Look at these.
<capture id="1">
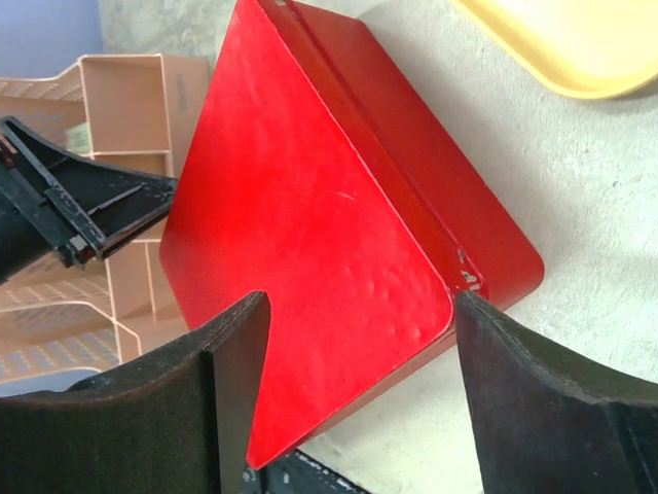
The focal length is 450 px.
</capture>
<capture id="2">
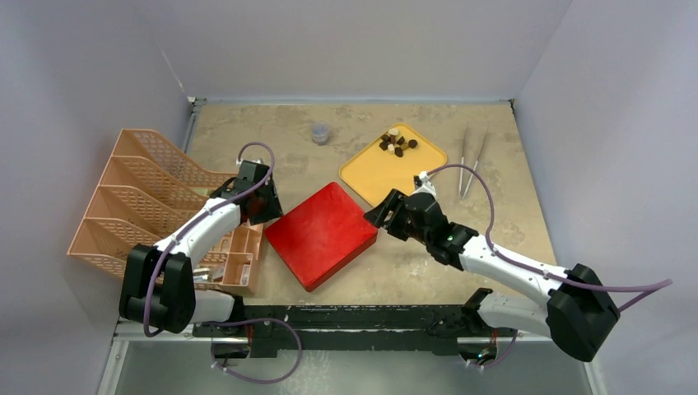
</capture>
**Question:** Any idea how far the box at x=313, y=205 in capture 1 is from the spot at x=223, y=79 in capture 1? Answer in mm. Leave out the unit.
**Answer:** 95

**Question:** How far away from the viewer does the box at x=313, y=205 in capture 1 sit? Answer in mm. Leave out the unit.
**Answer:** 214

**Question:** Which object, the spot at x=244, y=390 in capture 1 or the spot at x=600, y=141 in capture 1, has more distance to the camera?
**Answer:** spot at x=600, y=141 in capture 1

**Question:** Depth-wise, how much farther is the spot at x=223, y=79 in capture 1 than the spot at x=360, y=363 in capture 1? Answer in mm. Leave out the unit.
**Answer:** 45

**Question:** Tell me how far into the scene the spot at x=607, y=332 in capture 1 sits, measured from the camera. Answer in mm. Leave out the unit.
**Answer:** 189

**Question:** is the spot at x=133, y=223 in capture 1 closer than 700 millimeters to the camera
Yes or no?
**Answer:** Yes.

